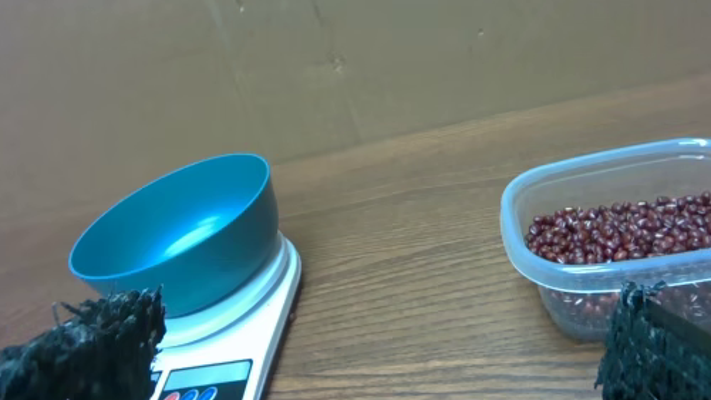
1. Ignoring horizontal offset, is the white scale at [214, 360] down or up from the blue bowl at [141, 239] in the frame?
Down
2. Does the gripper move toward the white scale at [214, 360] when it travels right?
No
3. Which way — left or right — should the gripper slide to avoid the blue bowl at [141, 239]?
Right
